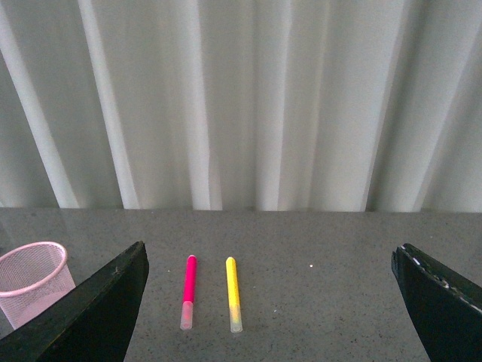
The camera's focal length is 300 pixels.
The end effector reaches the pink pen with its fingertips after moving 8.9 centimeters left, 29.2 centimeters down and 23.4 centimeters forward.
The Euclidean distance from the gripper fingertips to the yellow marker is 36.9 centimeters.
